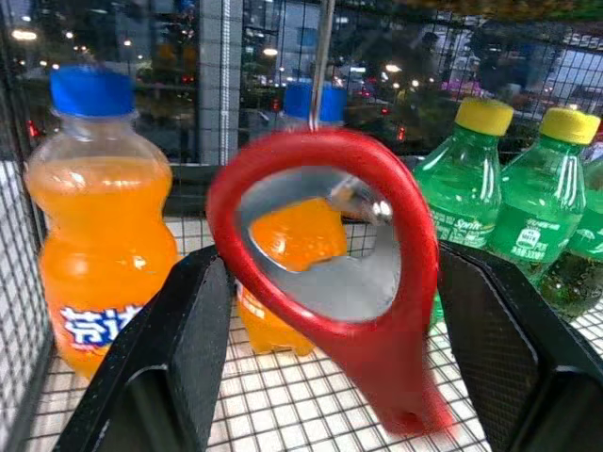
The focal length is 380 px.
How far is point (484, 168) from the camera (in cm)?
21.9
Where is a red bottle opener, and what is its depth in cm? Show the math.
Pixel: (386, 348)
Opposite edges: (300, 332), (426, 207)
Size in the image = sqrt((426 - 300)^2 + (332 - 207)^2) = 177 px
True size: about 4.0 cm
Depth = focal length * true size / size in the image = 380 * 4.0 / 177 = 8.6 cm
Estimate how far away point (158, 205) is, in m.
0.176
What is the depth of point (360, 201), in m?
0.079
